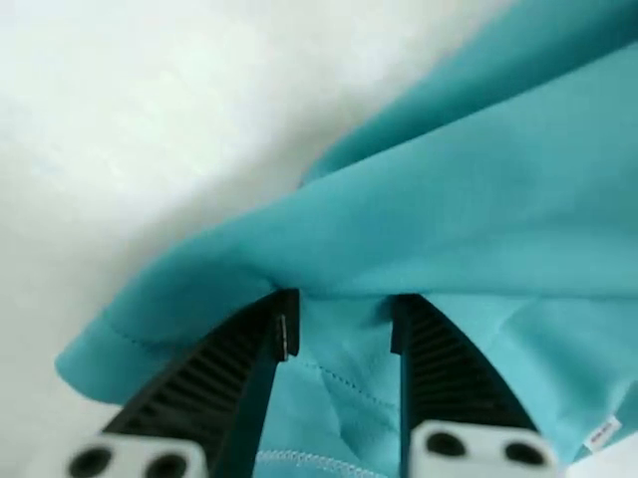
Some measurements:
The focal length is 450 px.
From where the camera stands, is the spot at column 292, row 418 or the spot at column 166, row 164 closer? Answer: spot at column 166, row 164
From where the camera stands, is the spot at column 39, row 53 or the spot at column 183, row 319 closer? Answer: spot at column 39, row 53
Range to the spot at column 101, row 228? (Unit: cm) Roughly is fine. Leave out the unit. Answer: 12
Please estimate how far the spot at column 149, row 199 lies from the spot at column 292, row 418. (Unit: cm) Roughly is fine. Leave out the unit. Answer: 9
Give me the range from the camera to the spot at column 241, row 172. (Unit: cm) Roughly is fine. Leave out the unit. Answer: 11
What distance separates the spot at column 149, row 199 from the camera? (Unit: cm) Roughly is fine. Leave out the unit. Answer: 12
